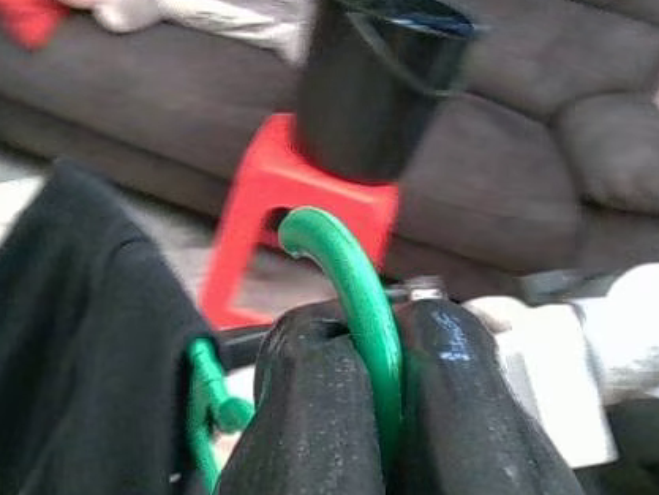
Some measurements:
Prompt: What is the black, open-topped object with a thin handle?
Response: It is a bucket.

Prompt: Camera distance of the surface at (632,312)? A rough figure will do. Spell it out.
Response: thirty centimetres

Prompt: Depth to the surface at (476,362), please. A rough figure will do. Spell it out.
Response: seven centimetres

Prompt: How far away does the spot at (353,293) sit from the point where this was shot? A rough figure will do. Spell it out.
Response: eight centimetres

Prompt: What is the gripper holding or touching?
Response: It is holding a curved green piece of what looks like plastic between its dark fingers.

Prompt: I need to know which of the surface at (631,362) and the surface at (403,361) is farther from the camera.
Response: the surface at (631,362)

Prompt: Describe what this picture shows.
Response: A dark gripper holds a curved green object in front of a red stool with a black bucket on it, with a dark sofa behind and some dark cloth on the left.

